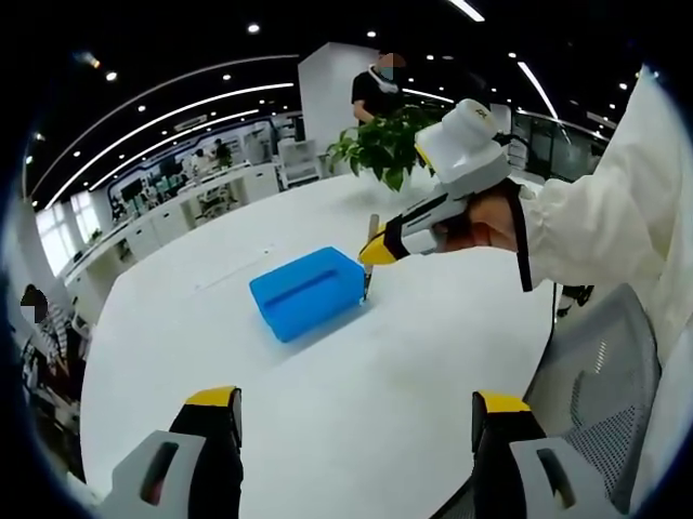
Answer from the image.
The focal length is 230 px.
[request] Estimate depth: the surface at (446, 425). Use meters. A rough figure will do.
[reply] The estimated depth of the surface at (446, 425) from the camera is 0.20 m.
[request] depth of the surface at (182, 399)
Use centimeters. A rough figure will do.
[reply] The surface at (182, 399) lies at roughly 23 cm from the camera.
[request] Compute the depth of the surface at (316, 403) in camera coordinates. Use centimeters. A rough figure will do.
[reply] From the lens, the surface at (316, 403) is about 24 cm away.
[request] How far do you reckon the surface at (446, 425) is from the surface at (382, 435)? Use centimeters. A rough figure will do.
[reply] The Euclidean distance from the surface at (446, 425) to the surface at (382, 435) measures 7 cm.
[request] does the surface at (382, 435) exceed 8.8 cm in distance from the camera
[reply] yep
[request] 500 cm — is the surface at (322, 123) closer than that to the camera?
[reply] yep
